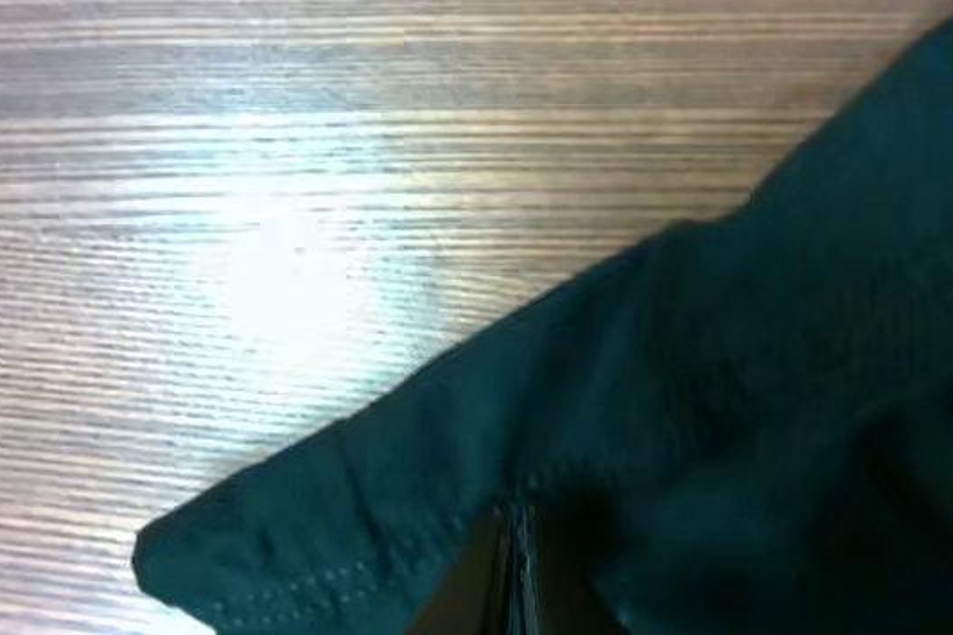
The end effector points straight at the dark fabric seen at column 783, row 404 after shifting 5.2 cm to the right and 0.6 cm up.
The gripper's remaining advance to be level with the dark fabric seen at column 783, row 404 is 2.3 cm.
